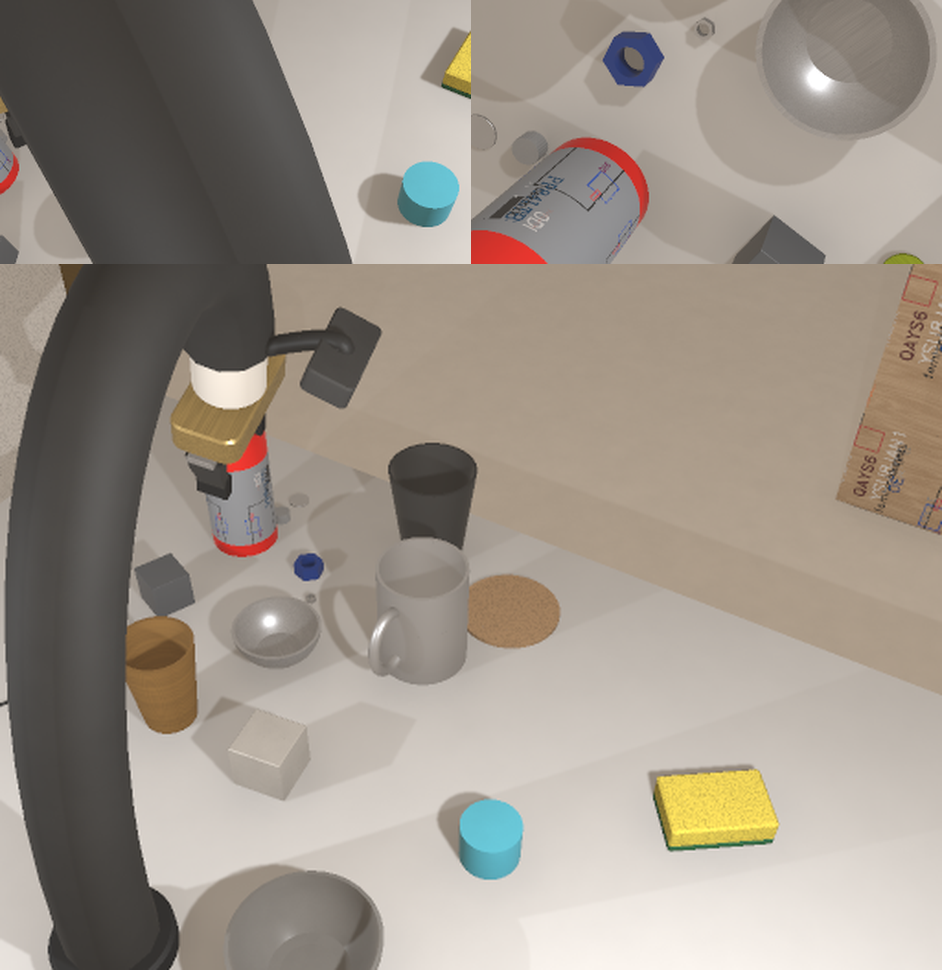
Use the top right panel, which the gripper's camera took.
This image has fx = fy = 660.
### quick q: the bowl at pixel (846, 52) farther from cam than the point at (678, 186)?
no

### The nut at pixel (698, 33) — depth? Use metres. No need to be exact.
Relative to the camera, the nut at pixel (698, 33) sits at a depth of 0.35 metres.

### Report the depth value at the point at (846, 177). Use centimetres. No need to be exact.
The camera sees the point at (846, 177) at a depth of 36 centimetres.

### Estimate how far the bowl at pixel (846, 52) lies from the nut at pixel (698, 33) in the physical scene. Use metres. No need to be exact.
In the real scene, the nut at pixel (698, 33) and the bowl at pixel (846, 52) are separated by 0.08 metres, point to point.

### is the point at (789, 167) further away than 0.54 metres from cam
no

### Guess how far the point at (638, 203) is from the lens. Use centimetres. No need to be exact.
In camera coordinates, the point at (638, 203) has a depth of 38 centimetres.

